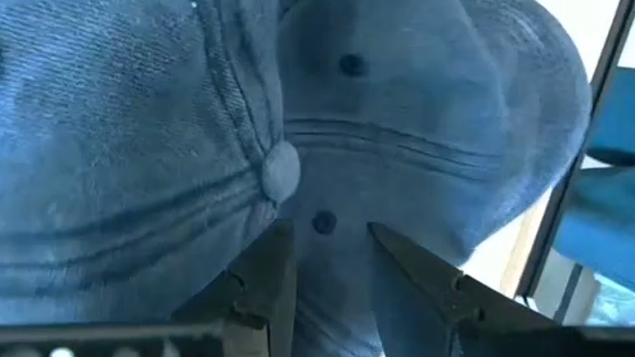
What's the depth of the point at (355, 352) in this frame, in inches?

5

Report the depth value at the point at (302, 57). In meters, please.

0.13

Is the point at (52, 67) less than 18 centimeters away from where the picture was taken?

yes

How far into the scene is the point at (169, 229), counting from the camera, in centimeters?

9

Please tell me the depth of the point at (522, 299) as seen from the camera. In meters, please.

0.28

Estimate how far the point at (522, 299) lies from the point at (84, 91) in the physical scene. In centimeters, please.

29

